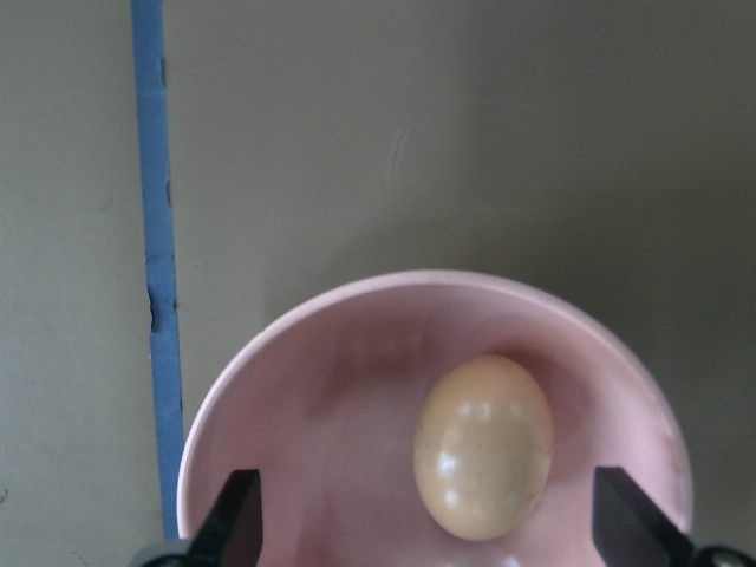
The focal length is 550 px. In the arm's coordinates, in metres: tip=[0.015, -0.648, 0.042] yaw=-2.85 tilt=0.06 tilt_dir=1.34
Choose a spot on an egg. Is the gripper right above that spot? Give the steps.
Egg: at (484, 434)
Spot straight below the gripper: (422, 472)
Offset right in the image ≈ 0.019 m
Offset up in the image ≈ 0.014 m
Image right, in the arm's axes = (cos(yaw), sin(yaw)) = (cos(-2.85), sin(-2.85)) = (-0.958, -0.287)
Image up, in the arm's axes = (-sin(yaw), cos(yaw)) = (0.287, -0.958)
Move = offset right × image right + offset up × image up = 0.019 × (-0.958, -0.287) + 0.014 × (0.287, -0.958) = (-0.014, -0.019) m
Target = tip + move = (0.015, -0.648) + (-0.014, -0.019) = (0.001, -0.667) m
Length of the move = √((-0.014)² + (-0.019)²) = 0.024 m
Lined up (within 0.02 m)? 0.024 ≥ 0.02, so no
